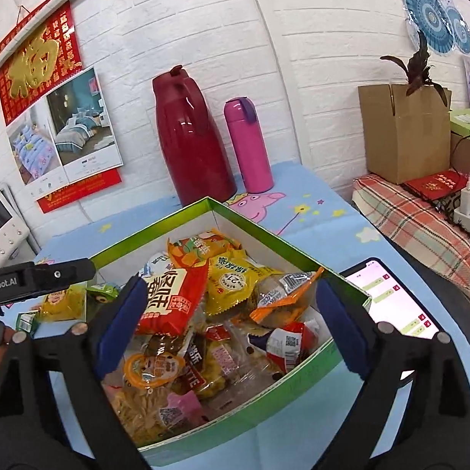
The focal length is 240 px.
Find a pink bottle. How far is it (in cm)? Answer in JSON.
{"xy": [239, 111], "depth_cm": 41.2}
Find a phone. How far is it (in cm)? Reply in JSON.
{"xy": [394, 304], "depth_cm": 17.2}
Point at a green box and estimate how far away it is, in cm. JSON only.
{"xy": [123, 259], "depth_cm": 32.3}
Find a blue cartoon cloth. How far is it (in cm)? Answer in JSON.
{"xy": [301, 209], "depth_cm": 38.7}
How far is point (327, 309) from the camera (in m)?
0.091
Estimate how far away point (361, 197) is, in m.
0.525
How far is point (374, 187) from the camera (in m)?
0.515
